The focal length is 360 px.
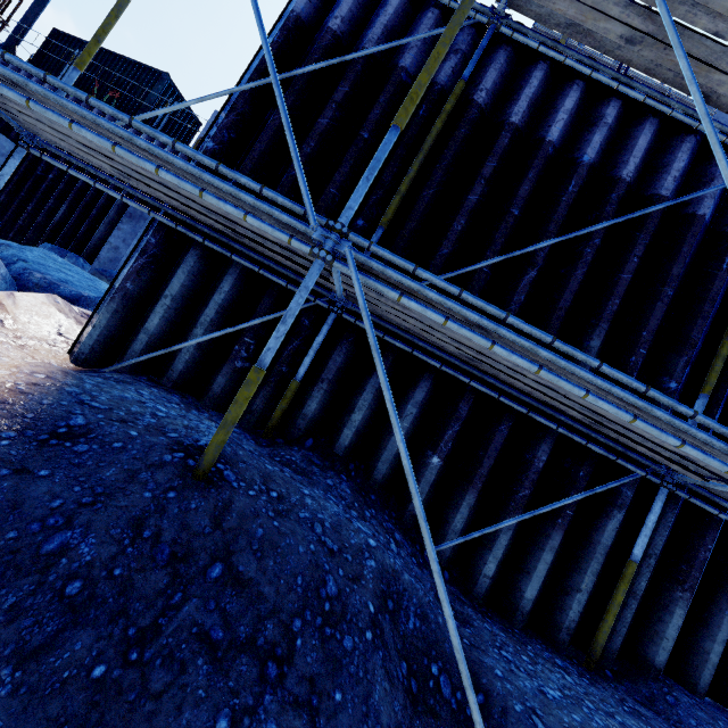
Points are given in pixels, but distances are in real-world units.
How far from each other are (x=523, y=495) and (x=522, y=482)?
0.43 feet

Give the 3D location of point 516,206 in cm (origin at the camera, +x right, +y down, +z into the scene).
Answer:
(180, -185, 428)

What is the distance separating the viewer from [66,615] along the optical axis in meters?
1.54

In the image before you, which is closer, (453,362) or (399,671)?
(399,671)

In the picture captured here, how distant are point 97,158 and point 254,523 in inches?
153

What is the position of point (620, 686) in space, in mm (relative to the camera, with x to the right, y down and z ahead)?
(2552, 3208, 3621)

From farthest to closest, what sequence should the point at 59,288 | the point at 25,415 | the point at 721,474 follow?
the point at 59,288, the point at 721,474, the point at 25,415

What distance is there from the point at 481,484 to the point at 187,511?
298 cm

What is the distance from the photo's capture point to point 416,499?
90.0 inches

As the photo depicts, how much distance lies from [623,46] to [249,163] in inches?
175

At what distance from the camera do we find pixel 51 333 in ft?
14.6

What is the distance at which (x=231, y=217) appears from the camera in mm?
3336

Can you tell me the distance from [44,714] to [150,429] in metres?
1.53

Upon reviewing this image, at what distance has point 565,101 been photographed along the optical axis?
4.43 meters

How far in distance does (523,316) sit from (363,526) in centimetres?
295

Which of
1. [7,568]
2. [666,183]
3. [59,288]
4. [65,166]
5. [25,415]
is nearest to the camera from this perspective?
[7,568]

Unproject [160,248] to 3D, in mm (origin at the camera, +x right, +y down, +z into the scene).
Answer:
(-2342, -1332, 4199)

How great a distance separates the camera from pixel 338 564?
95.8 inches

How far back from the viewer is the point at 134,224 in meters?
9.91

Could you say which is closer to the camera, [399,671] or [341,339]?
[399,671]

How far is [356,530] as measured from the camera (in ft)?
9.20

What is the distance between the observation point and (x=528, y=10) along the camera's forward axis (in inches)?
167

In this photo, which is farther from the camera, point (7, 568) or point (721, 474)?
point (721, 474)
